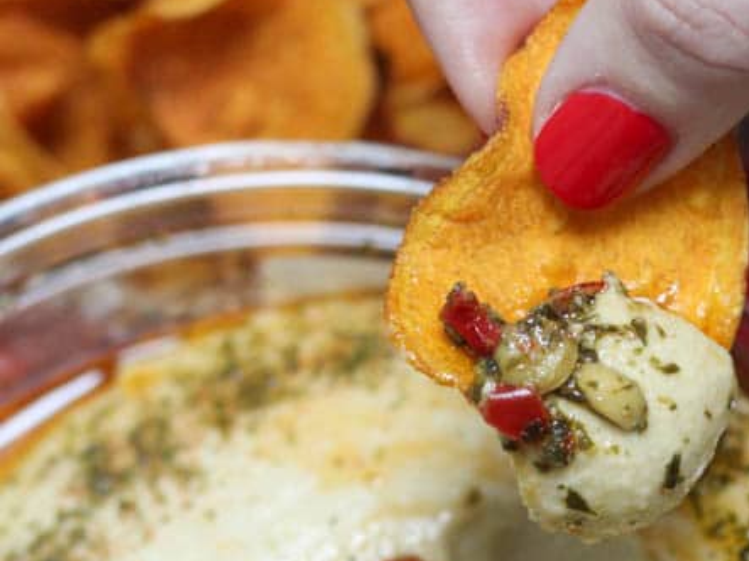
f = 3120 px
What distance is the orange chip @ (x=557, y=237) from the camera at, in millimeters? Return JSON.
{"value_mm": 323}

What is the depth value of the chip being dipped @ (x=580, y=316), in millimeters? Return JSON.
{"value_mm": 309}

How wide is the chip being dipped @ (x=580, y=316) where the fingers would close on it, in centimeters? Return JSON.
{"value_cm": 3.5}

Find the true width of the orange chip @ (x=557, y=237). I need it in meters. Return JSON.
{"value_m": 0.036}

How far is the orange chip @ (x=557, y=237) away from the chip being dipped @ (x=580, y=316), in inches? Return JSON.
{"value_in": 0.7}

